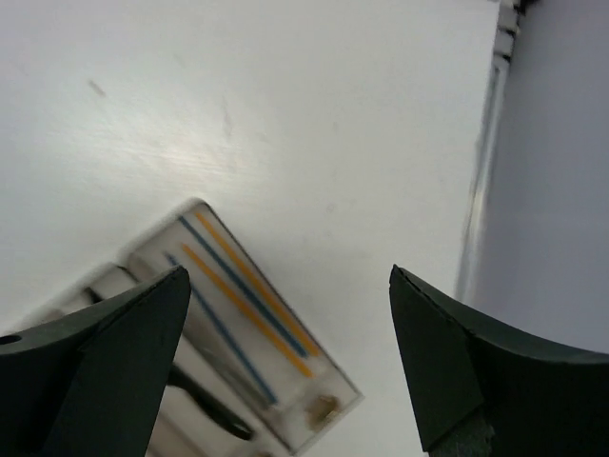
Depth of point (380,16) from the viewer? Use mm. Somewhere near 381 millimeters.
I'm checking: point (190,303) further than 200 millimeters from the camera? Yes.
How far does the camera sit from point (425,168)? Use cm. It's roughly 41.0 centimeters from the lens.
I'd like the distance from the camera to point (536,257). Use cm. About 40.9 centimeters from the camera.
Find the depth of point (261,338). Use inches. It's about 14.9 inches away.
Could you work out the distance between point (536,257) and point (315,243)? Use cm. Roughly 24.7 centimeters in a straight line.
